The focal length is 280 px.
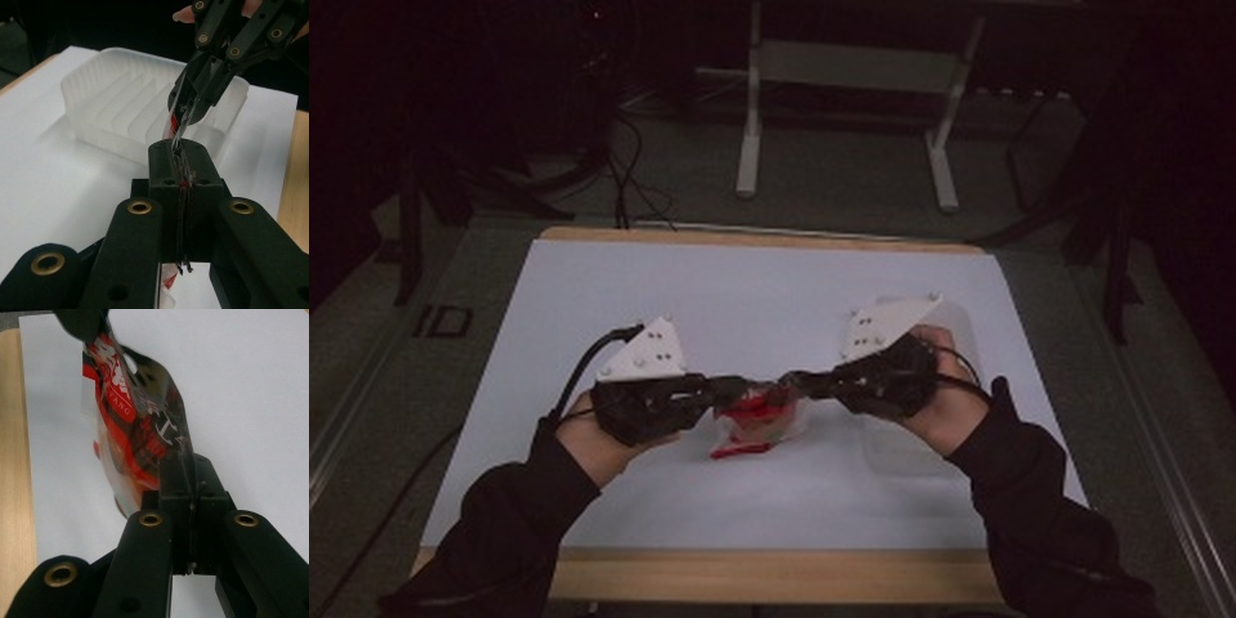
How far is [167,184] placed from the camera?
3.19 inches

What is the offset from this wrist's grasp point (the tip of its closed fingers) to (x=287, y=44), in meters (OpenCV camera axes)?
(0.066, -0.068, 0.039)

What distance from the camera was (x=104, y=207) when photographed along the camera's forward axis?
1.127 feet

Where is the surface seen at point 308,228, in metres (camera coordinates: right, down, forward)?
(0.189, 0.091, 0.346)

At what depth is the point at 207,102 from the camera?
0.558ft

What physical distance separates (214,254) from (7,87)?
22.87 inches

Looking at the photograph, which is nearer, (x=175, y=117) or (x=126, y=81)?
(x=175, y=117)

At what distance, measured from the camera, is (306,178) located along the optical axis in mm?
401

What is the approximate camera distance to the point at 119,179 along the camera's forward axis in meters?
0.374

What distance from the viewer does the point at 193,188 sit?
7.7 centimetres

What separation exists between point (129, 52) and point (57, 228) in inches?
11.28

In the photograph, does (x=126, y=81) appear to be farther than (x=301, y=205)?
Yes

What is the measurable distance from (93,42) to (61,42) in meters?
0.222

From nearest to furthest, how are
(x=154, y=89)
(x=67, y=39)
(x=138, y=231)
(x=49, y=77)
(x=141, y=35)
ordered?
(x=138, y=231), (x=154, y=89), (x=49, y=77), (x=141, y=35), (x=67, y=39)

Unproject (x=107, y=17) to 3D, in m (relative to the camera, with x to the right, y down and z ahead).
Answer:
(-0.189, -0.551, 1.114)

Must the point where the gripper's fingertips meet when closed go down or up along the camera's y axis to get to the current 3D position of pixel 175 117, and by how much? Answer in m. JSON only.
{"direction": "up", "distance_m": 0.029}

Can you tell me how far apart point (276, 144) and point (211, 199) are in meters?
0.386

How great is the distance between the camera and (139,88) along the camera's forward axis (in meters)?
0.424

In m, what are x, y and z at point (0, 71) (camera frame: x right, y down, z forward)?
(-1.015, -0.548, 1.809)

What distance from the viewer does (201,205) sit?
3.04 inches

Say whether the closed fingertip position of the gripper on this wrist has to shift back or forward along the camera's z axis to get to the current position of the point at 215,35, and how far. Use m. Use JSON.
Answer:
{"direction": "forward", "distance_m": 0.055}

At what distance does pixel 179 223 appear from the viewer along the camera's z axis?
0.079 metres

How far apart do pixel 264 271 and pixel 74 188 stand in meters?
0.338

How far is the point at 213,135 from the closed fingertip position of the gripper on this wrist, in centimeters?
30.3

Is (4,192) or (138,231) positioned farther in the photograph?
(4,192)

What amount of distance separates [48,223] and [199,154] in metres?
0.282

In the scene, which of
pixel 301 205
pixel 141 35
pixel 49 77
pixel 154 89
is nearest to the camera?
pixel 301 205
